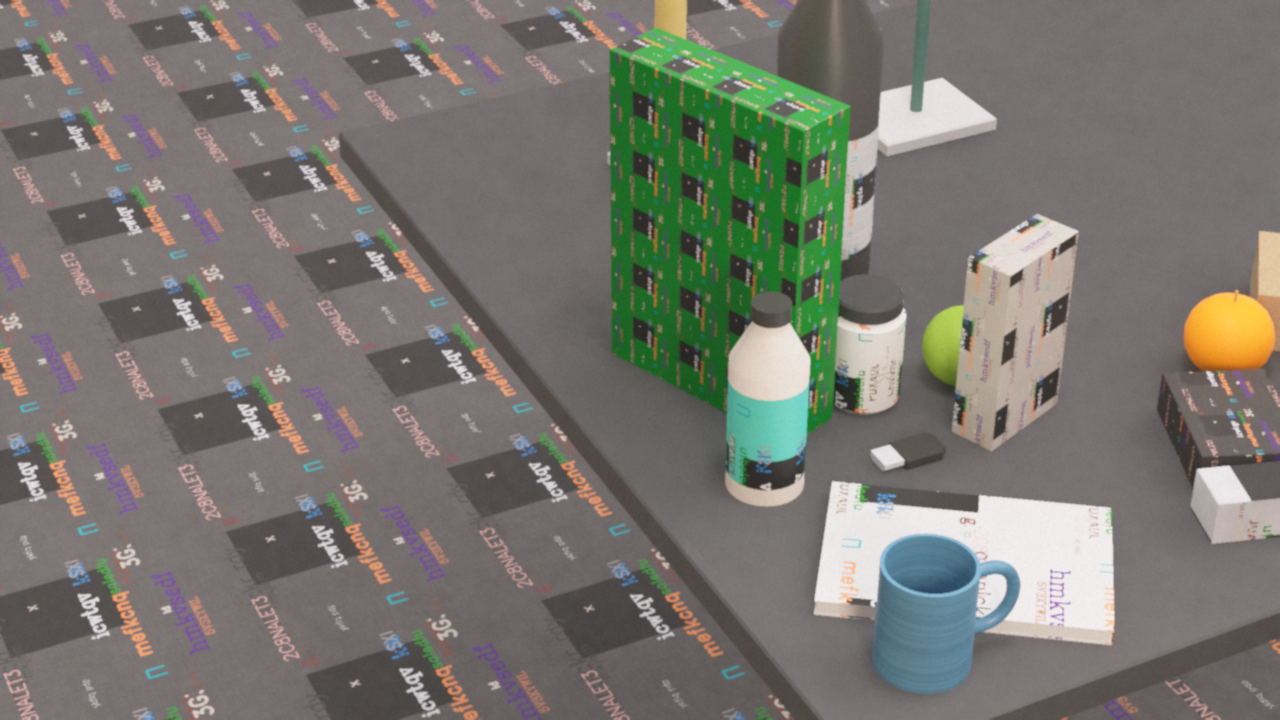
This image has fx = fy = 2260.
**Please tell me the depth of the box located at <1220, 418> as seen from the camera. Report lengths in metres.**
1.75 m

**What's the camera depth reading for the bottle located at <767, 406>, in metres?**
1.67 m

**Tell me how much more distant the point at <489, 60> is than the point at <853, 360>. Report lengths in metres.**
2.18 m

